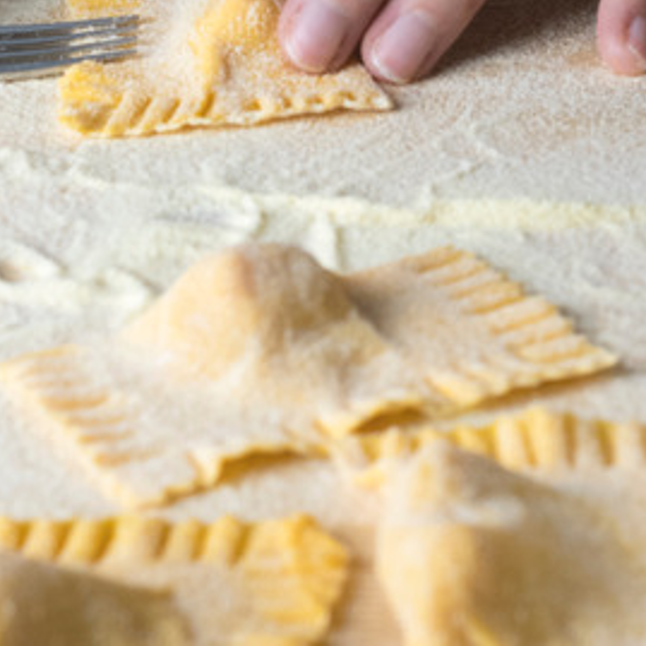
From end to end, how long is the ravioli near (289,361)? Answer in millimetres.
~78 mm
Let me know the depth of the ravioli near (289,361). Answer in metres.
~0.362 m
